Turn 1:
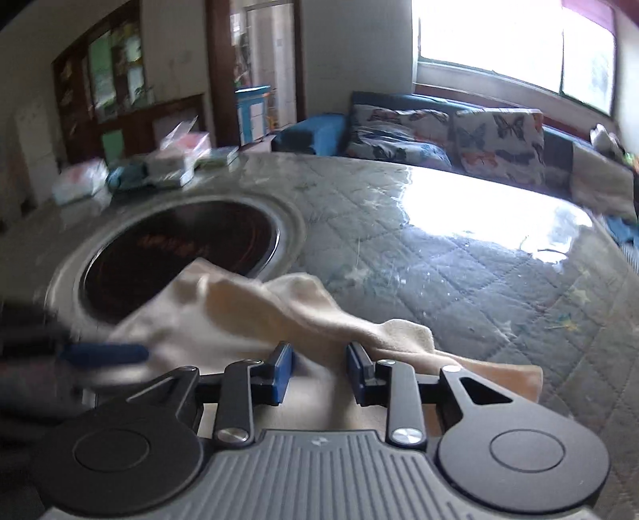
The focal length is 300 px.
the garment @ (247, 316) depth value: 169 mm
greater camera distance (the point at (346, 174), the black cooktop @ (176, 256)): the point at (346, 174)
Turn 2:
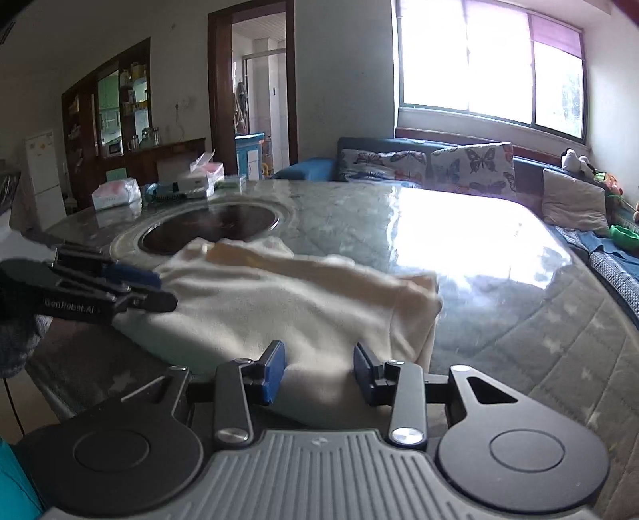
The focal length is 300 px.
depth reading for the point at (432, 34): 1951 mm
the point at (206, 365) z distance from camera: 167 mm
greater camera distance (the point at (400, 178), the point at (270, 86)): the point at (270, 86)
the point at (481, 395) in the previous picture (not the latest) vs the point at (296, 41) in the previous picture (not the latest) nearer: the point at (481, 395) in the previous picture (not the latest)
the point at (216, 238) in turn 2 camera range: 408 mm
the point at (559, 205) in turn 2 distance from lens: 1520 mm
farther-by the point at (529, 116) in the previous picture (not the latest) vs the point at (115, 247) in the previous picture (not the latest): 944 mm
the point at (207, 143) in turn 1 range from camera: 534 mm
